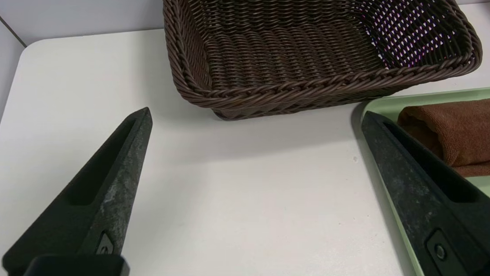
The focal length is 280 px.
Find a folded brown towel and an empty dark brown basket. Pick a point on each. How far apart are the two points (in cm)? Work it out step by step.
Folded brown towel: at (468, 131), depth ≈ 26.5 cm
Empty dark brown basket: at (305, 38), depth ≈ 38.7 cm
Difference across the image ≈ 17.6 cm
Depth difference = 38.7 - 26.5 = 12.2 cm
Straight-line distance = sqrt(difference across the image^2 + depth difference^2) = sqrt(17.6^2 + 12.2^2) = 21.4 cm
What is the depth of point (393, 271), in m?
0.264
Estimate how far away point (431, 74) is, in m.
0.251
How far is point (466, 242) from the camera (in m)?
0.067
